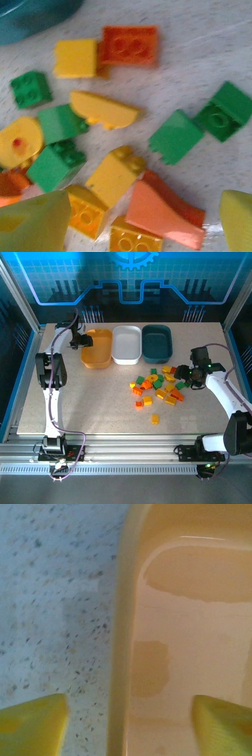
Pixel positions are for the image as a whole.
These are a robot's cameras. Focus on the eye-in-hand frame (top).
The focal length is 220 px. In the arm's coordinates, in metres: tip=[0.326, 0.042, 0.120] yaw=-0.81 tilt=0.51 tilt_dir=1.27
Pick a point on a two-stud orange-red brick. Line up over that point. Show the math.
Two-stud orange-red brick: at (129, 45)
Where the gripper would land: (172, 158)
Offset right in the image ≈ -0.035 m
Offset up in the image ≈ 0.095 m
Image right, in the arm's axes = (cos(yaw), sin(yaw)) = (cos(-0.81), sin(-0.81)) = (0.689, -0.724)
Image up, in the arm's axes = (-sin(yaw), cos(yaw)) = (0.724, 0.689)
Move = offset right · image right + offset up · image up = -0.035 · (0.689, -0.724) + 0.095 · (0.724, 0.689) = (0.045, 0.091) m
Target = tip + move = (0.326, 0.042) + (0.045, 0.091) = (0.371, 0.133) m
Distance to move = √(0.045² + 0.091²) = 0.102 m
Already lined up (within 0.02 m)? 0.102 ≥ 0.02, so no
